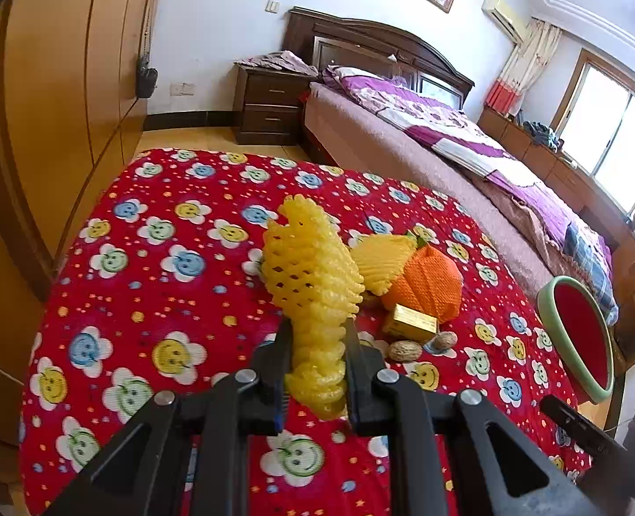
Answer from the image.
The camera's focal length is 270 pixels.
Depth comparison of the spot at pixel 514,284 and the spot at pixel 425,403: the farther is the spot at pixel 514,284.
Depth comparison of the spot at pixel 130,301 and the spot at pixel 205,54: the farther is the spot at pixel 205,54.
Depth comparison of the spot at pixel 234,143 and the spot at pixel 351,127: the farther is the spot at pixel 234,143.
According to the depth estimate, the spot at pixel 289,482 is 12.0cm from the camera.
